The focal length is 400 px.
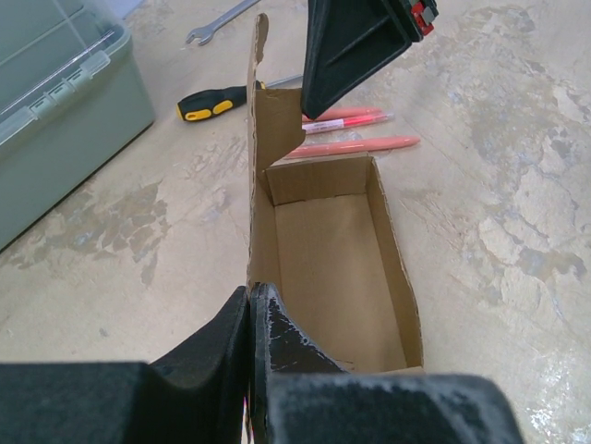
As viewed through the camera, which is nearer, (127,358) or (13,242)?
(127,358)

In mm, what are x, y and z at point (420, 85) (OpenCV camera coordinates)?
(137, -149, 441)

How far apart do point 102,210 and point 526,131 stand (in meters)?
0.431

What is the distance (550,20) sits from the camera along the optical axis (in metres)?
0.471

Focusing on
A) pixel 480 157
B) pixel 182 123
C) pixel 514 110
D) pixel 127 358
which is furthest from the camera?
pixel 182 123

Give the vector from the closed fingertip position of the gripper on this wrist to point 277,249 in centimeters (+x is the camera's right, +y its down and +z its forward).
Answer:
(-0.2, -0.2, 20.0)

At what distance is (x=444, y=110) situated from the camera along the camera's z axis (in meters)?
0.418

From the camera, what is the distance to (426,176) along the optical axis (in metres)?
0.378

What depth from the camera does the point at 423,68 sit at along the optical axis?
45.5cm

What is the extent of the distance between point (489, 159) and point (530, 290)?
13.1cm

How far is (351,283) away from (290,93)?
0.154m

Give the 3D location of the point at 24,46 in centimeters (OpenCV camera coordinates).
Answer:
(-22.1, -14.2, 31.1)

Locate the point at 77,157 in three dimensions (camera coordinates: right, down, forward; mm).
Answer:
(-224, -66, 396)

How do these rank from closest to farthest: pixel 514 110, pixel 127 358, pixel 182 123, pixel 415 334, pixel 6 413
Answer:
pixel 6 413, pixel 415 334, pixel 127 358, pixel 514 110, pixel 182 123

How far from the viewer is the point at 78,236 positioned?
390 mm

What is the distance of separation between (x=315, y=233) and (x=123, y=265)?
7.18 inches

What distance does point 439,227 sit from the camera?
348 millimetres

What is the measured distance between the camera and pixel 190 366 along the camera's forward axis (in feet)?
0.251

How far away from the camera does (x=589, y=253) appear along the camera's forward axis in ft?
1.053

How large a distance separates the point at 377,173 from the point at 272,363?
27.7 cm

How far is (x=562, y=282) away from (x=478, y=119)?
0.583 ft

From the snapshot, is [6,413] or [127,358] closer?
[6,413]

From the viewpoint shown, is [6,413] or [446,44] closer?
[6,413]

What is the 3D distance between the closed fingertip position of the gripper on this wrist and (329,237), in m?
0.204

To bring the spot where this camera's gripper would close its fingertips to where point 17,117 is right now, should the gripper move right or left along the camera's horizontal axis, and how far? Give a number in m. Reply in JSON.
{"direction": "left", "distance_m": 0.220}

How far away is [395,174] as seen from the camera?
38.3 cm

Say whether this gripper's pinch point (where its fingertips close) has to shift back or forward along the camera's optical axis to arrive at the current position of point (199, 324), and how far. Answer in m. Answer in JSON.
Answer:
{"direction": "forward", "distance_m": 0.180}
